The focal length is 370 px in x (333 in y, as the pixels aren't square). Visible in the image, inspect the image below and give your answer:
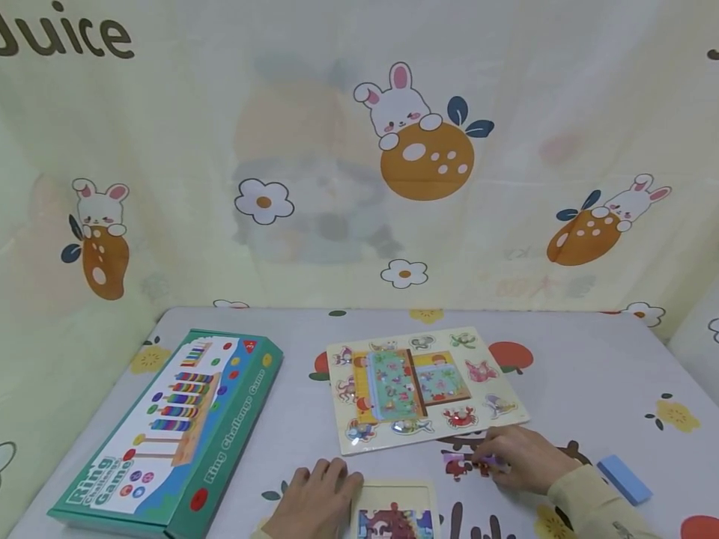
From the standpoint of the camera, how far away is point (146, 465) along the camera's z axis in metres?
0.47

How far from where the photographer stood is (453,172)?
1.749 feet

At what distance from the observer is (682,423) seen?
1.839 ft

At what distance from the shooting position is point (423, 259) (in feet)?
2.21

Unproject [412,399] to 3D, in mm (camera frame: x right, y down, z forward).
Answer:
(86, 234, 594)

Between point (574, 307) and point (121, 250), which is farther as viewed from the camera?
point (574, 307)

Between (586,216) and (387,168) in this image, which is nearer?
(387,168)

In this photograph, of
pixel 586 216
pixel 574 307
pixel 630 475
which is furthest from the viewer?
pixel 574 307

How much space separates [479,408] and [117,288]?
2.062ft

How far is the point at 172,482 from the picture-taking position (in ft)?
1.48

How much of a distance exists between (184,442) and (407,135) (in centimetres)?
54.3

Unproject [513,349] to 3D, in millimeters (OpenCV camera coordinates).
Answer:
(293, 170, 687)

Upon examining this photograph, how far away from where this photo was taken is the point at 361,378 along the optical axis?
62.5 centimetres

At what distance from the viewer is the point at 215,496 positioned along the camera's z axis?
1.550ft

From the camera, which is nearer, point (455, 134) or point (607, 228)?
point (455, 134)

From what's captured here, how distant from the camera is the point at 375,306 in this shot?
786 mm

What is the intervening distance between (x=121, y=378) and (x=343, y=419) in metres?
0.39

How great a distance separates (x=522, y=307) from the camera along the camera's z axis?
2.534ft

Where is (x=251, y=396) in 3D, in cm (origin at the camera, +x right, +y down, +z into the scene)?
(-16.4, 21.7, 57.4)

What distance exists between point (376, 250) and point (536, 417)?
0.40 meters

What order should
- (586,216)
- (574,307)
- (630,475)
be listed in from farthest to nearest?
(574,307), (586,216), (630,475)

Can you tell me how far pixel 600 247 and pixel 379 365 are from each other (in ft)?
1.55

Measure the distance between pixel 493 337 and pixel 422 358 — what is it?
0.16 m
